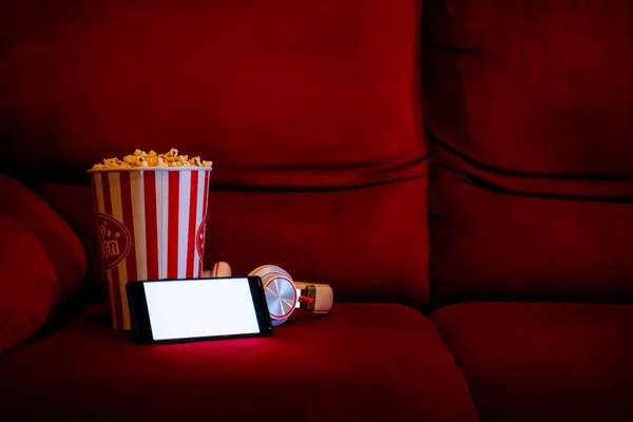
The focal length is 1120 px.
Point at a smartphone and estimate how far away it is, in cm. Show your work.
Location: (197, 309)
Opposite edges: (130, 311), (267, 307)
Size in pixels = √((267 - 130)² + (311 - 307)²) = 137 px
Actual size ≈ 14.3 cm
Distance = focal length × actual size / size in pixels = 1120 × 14.3 / 137 = 116.9 cm
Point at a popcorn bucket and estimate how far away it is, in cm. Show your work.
Location: (148, 228)
Opposite edges: (114, 327), (169, 169)
Size in pixels = √((169 - 114)² + (327 - 169)²) = 167 px
Actual size ≈ 18.1 cm
Distance = focal length × actual size / size in pixels = 1120 × 18.1 / 167 = 121.4 cm
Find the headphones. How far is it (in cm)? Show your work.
Location: (284, 291)
Opposite edges: (203, 271), (331, 307)
Size in pixels = √((331 - 203)² + (307 - 271)²) = 133 px
Actual size ≈ 14.8 cm
Distance = focal length × actual size / size in pixels = 1120 × 14.8 / 133 = 124.6 cm
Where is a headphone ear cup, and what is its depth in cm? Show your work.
Location: (277, 292)
Opposite edges: (268, 265), (287, 320)
Size in pixels = √((287 - 268)² + (320 - 265)²) = 58 px
Actual size ≈ 6.4 cm
Distance = focal length × actual size / size in pixels = 1120 × 6.4 / 58 = 123.6 cm
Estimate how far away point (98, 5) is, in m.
1.41
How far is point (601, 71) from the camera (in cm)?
141.6
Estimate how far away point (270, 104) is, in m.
1.41
